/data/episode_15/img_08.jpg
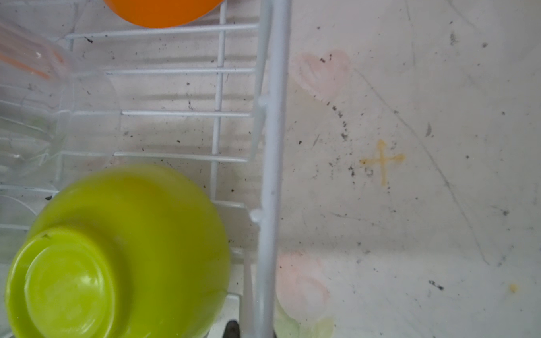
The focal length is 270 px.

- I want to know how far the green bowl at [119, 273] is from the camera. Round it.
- 4 inches.
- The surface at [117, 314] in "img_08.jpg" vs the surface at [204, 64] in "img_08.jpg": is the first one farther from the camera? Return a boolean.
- False
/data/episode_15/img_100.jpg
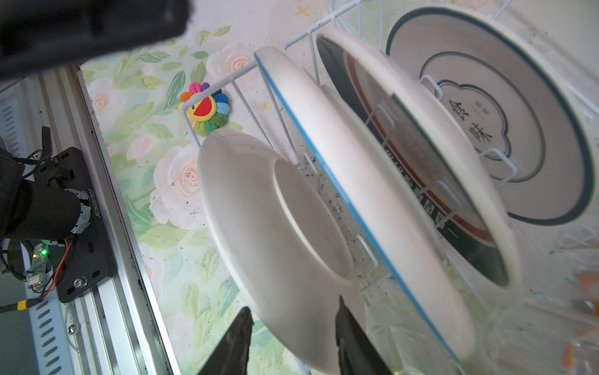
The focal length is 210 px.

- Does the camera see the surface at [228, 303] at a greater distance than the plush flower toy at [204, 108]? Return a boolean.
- False
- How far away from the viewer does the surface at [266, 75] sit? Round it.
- 3 inches.
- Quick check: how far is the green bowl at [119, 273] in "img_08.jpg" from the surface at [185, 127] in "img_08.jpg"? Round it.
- 4 inches.
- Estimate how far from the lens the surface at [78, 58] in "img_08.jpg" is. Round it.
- 8 inches.
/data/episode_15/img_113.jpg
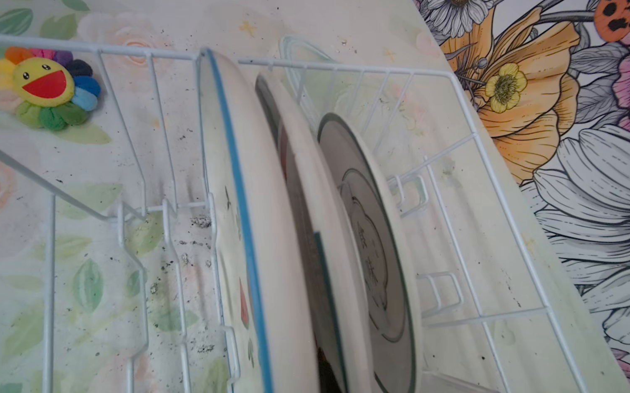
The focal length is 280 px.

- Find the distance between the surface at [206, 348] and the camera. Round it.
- 8 inches.
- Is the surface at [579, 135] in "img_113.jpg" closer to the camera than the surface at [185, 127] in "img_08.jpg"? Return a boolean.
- False
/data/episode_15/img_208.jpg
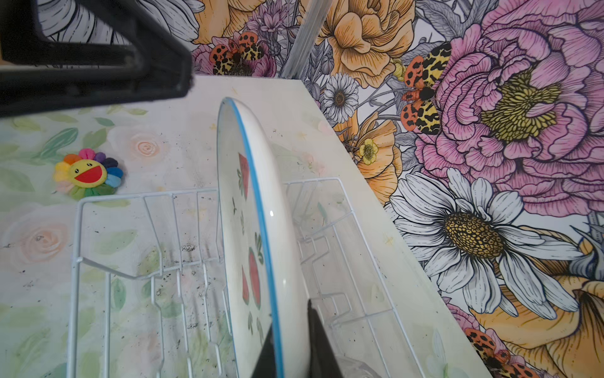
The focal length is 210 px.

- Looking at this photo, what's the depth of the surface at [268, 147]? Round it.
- 3 inches.
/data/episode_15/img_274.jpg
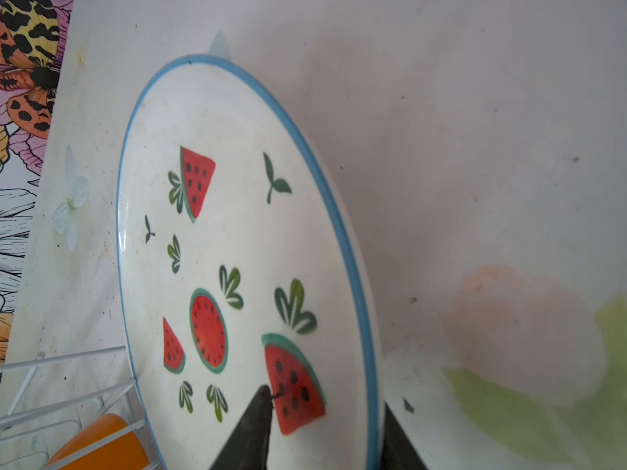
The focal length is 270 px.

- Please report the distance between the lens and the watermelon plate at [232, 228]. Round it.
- 5 inches.
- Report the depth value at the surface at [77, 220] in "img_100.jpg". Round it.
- 10 inches.
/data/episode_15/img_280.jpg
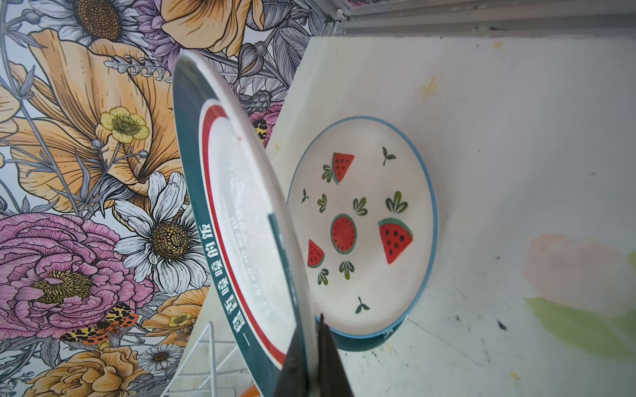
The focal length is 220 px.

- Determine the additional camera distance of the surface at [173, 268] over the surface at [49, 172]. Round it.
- 8 inches.
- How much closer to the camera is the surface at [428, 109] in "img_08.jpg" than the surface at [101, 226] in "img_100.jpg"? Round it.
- 4 inches.
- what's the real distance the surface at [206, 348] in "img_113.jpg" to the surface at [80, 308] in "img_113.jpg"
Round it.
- 4 inches.
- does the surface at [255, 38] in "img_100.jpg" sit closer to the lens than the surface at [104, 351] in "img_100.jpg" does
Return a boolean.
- False
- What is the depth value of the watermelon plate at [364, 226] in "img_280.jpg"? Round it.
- 9 inches.
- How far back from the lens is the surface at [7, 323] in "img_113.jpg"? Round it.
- 7 inches.
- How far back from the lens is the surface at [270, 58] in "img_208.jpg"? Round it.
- 25 inches.
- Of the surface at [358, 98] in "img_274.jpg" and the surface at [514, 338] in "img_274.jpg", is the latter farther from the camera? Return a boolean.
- False
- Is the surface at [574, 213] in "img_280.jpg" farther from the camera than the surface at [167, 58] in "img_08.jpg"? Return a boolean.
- False
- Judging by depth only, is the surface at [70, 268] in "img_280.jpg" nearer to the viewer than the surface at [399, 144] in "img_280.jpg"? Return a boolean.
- False
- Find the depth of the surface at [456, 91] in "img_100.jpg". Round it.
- 7 inches.
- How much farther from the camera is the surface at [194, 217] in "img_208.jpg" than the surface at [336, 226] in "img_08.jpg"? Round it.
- 7 inches.
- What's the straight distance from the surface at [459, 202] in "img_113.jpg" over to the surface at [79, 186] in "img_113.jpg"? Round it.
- 17 inches.
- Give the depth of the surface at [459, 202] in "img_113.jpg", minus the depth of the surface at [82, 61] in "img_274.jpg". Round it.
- 4 inches.
